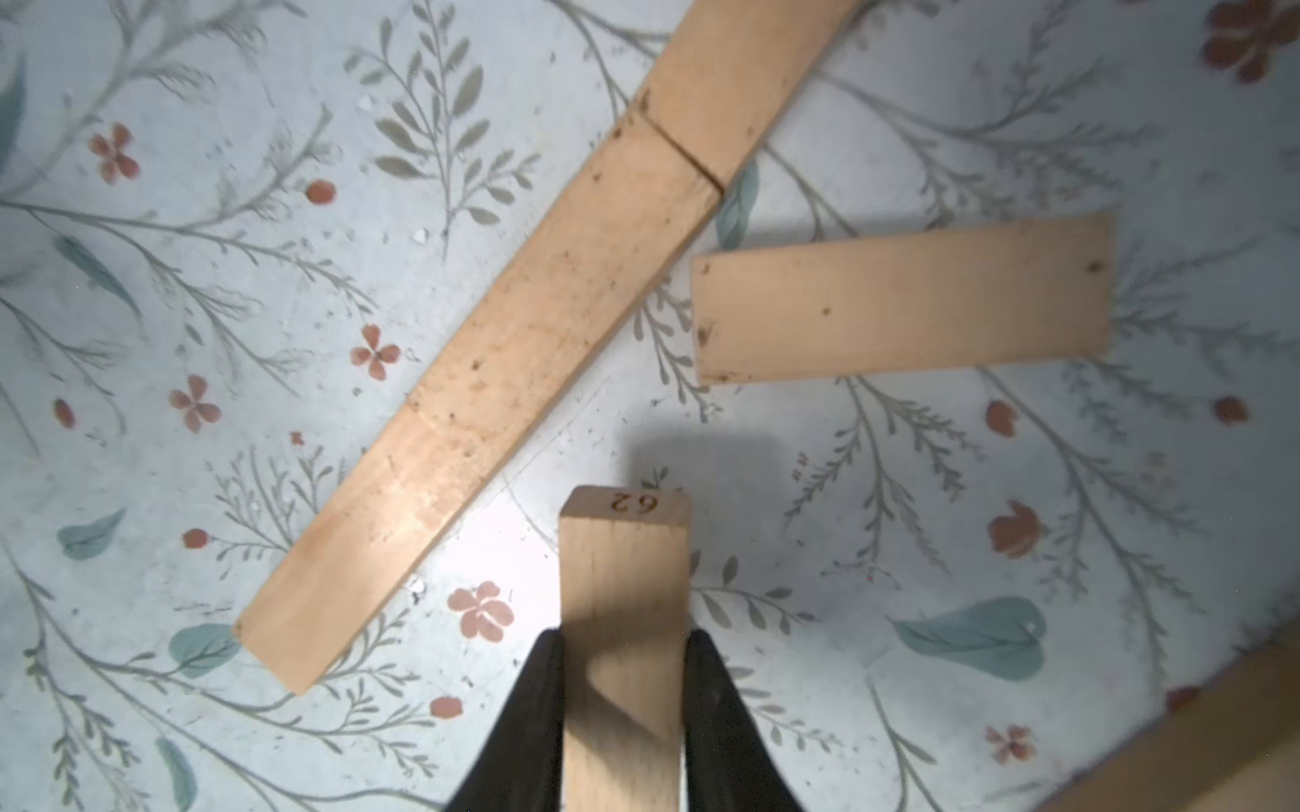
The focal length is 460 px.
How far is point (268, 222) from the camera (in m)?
0.115
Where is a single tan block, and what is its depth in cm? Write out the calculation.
Pixel: (899, 300)
Opposite edges: (693, 320), (1114, 282)
Size in the image = √((1114 - 693)² + (320 - 282)²) = 423 px
Actual size ≈ 7.6 cm
Distance = focal length × actual size / size in the image = 460 × 7.6 / 423 = 8.3 cm
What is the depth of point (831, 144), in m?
0.098
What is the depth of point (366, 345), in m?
0.116
